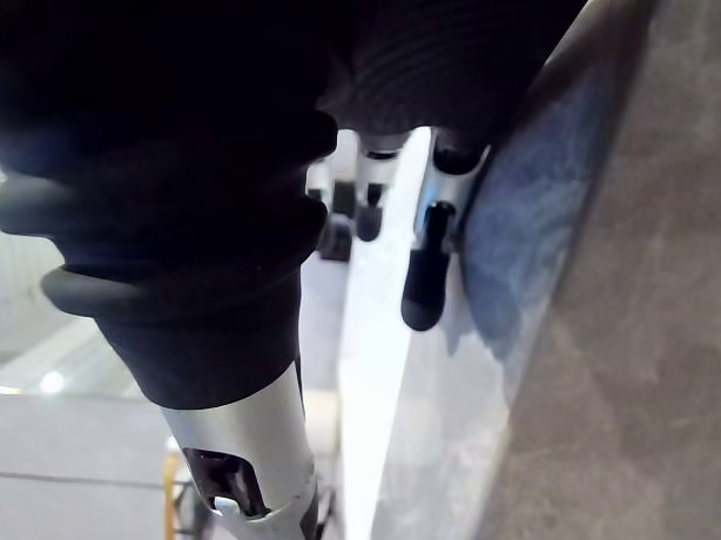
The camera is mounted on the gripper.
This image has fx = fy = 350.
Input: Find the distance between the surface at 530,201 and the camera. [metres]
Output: The camera is 0.088 m from the surface at 530,201.
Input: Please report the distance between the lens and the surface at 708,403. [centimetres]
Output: It's about 8.9 cm away.
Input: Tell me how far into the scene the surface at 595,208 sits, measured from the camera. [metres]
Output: Around 0.075 m.
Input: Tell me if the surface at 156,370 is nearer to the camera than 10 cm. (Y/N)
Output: Y
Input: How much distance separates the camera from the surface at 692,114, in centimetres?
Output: About 6.9 cm from the camera.
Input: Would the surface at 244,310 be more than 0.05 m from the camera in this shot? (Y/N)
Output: Y
